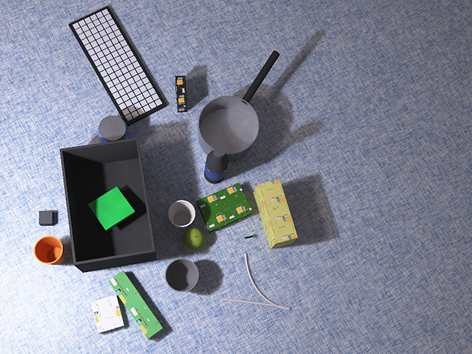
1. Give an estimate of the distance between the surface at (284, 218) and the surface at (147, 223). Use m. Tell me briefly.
The distance is about 0.38 m.
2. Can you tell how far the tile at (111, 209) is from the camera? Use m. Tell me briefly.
Approximately 1.78 m.
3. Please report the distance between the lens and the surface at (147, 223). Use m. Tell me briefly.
Somewhere near 1.83 m.
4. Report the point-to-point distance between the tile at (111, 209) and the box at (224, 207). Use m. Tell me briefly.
0.31 m or so.
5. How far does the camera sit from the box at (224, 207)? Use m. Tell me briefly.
The depth is 1.84 m.
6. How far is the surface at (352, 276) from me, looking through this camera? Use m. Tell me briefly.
Roughly 1.85 m from the viewpoint.
